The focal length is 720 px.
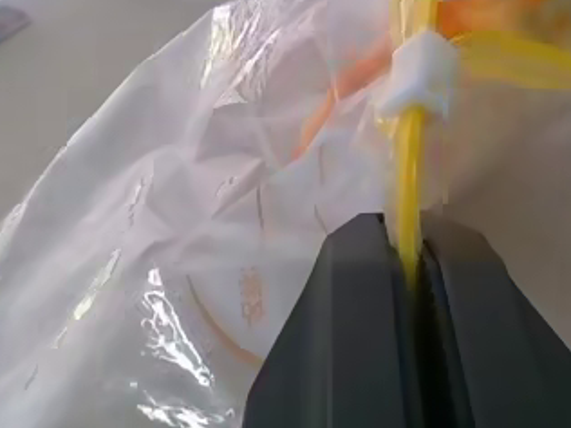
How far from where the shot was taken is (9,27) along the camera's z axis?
0.402m

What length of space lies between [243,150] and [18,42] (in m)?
0.269

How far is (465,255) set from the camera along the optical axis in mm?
78

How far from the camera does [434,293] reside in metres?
0.074

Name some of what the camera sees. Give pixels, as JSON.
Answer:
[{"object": "clear plastic bag", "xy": [185, 250]}]

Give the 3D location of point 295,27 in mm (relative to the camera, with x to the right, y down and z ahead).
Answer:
(2, -45, 172)

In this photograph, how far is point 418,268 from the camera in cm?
8.2

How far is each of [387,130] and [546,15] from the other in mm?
79

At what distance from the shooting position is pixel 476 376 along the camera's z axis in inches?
2.53

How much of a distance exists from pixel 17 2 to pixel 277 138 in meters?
0.330

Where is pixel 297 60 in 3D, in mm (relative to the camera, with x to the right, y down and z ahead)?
(3, -37, 168)

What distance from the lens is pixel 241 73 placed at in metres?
0.180

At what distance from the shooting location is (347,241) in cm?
8.2

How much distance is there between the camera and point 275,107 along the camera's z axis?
16.9cm
